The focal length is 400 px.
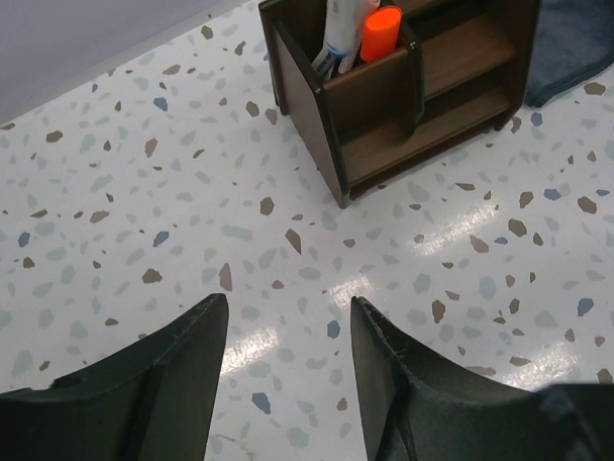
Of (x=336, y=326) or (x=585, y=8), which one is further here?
(x=585, y=8)

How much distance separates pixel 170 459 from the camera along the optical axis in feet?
0.277

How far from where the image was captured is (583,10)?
418 millimetres

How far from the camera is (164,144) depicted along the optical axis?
422mm

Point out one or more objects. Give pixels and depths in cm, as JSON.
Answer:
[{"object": "orange-capped marker", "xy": [381, 30], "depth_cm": 26.4}, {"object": "table", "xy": [131, 194], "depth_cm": 40.8}]

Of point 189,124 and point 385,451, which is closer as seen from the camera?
point 385,451

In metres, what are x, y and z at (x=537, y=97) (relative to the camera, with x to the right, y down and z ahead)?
(0.231, -0.133, 0.391)

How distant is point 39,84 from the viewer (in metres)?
0.462

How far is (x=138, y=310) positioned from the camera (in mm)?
373

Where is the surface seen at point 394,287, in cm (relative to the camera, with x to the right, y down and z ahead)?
(8.1, 5.3, 36.2)

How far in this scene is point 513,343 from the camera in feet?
1.118

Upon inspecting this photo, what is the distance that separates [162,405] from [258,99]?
39.3cm

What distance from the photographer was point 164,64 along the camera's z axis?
17.76 inches

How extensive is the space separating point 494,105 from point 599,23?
0.588 feet

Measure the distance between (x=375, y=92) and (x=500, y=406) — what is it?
301 millimetres

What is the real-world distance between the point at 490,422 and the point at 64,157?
1.601ft

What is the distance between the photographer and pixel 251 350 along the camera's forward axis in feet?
1.167

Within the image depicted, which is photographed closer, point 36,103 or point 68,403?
point 68,403
